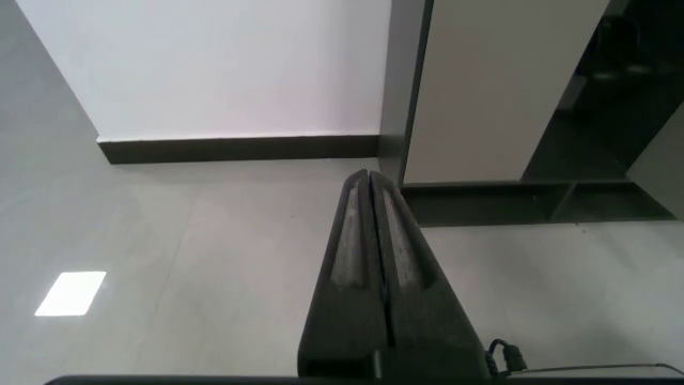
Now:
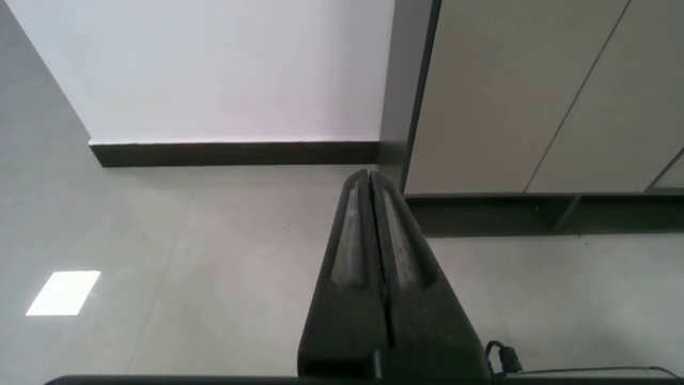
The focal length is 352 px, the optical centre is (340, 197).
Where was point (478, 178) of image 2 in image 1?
[475, 168]
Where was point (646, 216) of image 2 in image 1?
[642, 205]
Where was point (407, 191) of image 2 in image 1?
[407, 181]
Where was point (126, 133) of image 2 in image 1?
[132, 130]
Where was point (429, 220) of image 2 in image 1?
[428, 210]
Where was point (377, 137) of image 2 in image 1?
[377, 131]
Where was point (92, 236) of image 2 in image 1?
[101, 231]
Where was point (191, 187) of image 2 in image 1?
[197, 183]
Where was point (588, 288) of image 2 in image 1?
[585, 274]
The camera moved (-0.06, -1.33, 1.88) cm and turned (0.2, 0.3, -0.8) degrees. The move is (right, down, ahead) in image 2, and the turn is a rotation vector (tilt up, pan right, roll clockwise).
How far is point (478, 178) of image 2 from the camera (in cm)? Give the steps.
In image 1: (475, 168)
Lens distortion: small
Corrected for the turn = (475, 168) rotated by (-0.2, -0.3, 0.8) degrees = (473, 171)
Shift in y = 171 − 178 = -7 px, too small to triangulate
Depth ≈ 60.3 cm
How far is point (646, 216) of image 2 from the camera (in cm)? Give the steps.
In image 1: (642, 205)
Lens distortion: small
Corrected for the turn = (642, 205) rotated by (-0.2, -0.3, 0.8) degrees = (639, 210)
Shift in x = 639 − 646 = -7 px, too small to triangulate
Depth ≈ 78.6 cm
